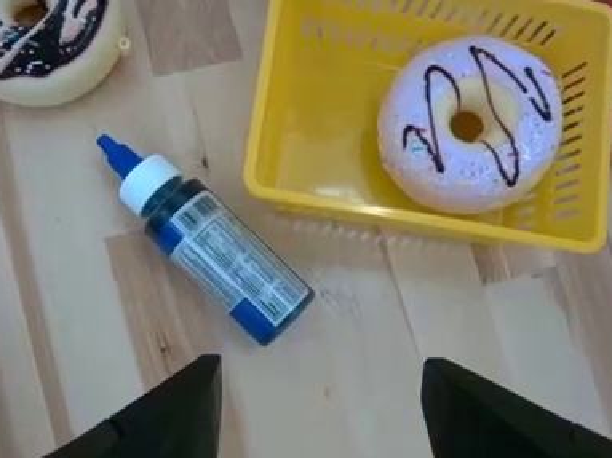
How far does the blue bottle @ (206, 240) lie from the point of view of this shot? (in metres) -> 0.220 metres
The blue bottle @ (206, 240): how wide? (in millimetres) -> 33 millimetres
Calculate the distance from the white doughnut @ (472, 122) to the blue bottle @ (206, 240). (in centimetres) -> 13.8 centimetres
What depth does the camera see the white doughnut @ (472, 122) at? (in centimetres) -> 24.5 centimetres
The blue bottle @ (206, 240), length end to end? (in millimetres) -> 121 millimetres
